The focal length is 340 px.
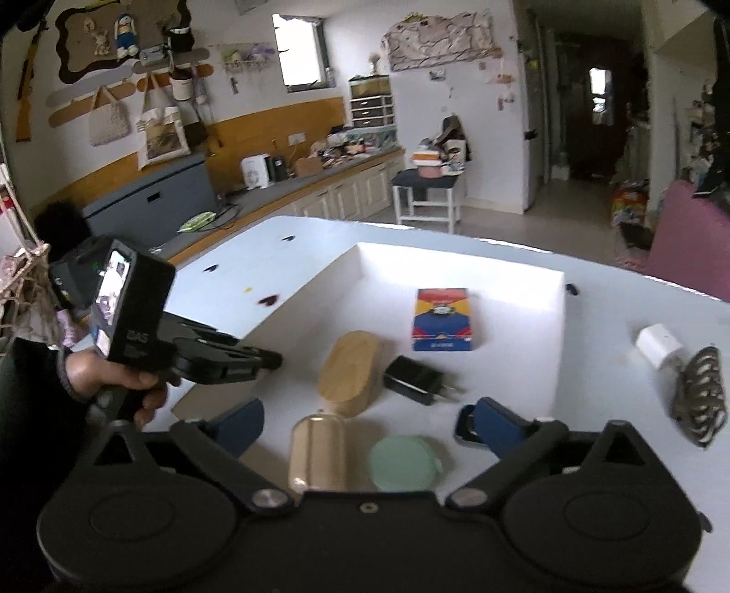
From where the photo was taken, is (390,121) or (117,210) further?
(390,121)

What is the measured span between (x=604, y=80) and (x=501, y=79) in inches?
83.43

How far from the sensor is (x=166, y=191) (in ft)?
4.74

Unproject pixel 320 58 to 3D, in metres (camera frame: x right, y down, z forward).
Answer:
(-0.499, -2.439, 2.503)

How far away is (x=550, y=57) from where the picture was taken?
2587 mm

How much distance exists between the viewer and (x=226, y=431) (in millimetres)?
95

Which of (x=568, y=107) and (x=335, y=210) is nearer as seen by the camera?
(x=335, y=210)

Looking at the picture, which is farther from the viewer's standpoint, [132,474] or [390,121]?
[390,121]

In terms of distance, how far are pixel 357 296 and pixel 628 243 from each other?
1872 mm

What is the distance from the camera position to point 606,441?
65 mm

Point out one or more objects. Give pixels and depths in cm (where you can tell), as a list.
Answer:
- beige case [317,452]: 21.1 cm
- watch [466,424]
- white plug [659,349]: 24.5 cm
- round mint disc [402,463]: 22.3 cm
- wooden block [349,372]: 29.2 cm
- black charger [415,379]: 27.6 cm

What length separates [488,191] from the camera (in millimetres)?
2587

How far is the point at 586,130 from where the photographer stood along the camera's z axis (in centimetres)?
305.3

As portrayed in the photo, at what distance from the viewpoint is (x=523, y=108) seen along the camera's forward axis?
6.593ft

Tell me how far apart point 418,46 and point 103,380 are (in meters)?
2.97

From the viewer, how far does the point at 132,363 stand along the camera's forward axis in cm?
18.9

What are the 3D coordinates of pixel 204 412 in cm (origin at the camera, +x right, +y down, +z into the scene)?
(-14.9, 8.4, 26.5)

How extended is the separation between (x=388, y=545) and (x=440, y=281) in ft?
1.25
